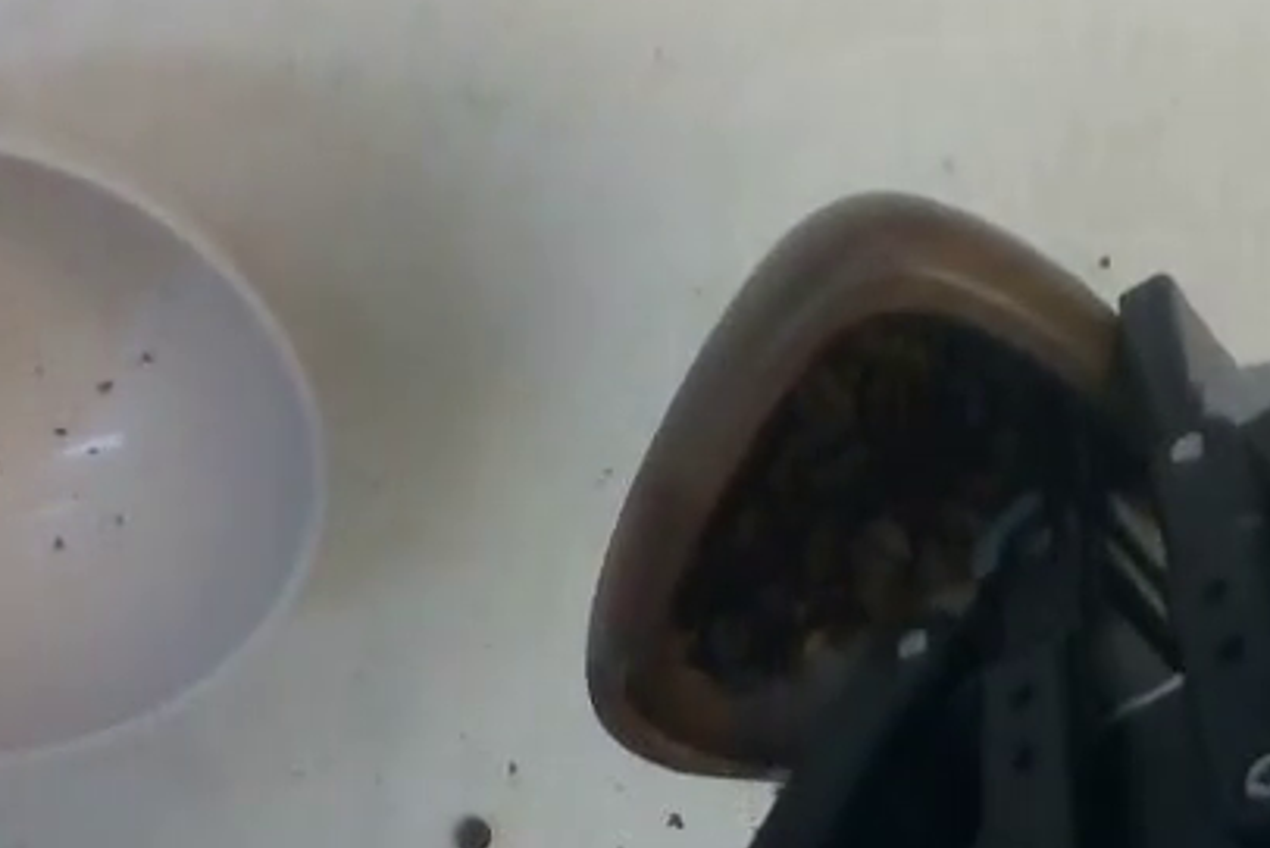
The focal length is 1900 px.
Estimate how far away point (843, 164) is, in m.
0.393
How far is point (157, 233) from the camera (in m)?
0.356
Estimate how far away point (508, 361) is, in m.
0.395
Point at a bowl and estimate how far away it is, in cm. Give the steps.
Position in the image: (104, 433)
Edges: (104, 179), (104, 730)
Size in the image = 730 - 179 = 551 px
True size ~ 10.0 cm
Depth = focal length * true size / size in the image = 1900 * 10.0 / 551 = 34.5 cm
